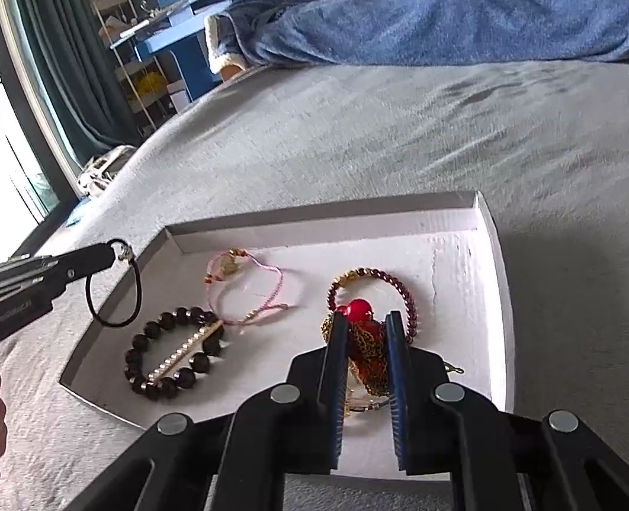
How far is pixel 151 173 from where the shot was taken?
57.2 cm

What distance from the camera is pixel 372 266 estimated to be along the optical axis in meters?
0.258

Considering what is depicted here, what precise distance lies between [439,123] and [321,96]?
0.301 m

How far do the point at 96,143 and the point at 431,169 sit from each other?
1915 mm

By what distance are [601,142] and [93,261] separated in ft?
1.575

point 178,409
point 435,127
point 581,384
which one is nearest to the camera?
point 581,384

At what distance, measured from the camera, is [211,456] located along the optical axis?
67mm

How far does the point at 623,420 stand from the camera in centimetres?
11.8

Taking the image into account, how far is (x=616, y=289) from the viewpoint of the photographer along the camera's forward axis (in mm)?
173

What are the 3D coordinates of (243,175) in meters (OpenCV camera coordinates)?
(-0.095, -0.103, 0.466)

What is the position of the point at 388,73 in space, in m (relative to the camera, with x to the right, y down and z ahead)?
(0.144, -0.377, 0.675)

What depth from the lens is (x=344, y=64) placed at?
81.5 centimetres

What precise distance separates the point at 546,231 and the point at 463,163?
13.0 cm

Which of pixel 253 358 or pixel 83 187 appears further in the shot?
pixel 83 187

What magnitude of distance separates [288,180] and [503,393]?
336 millimetres

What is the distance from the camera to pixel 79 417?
0.234m

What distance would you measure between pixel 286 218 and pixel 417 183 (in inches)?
5.25

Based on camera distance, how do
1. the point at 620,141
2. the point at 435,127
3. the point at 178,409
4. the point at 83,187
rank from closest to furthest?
the point at 178,409 < the point at 620,141 < the point at 435,127 < the point at 83,187

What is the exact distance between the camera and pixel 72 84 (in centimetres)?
146.6

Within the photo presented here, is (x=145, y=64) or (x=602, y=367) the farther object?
(x=145, y=64)

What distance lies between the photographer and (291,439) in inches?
2.69

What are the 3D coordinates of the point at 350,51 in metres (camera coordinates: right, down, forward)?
(0.075, -0.499, 0.791)
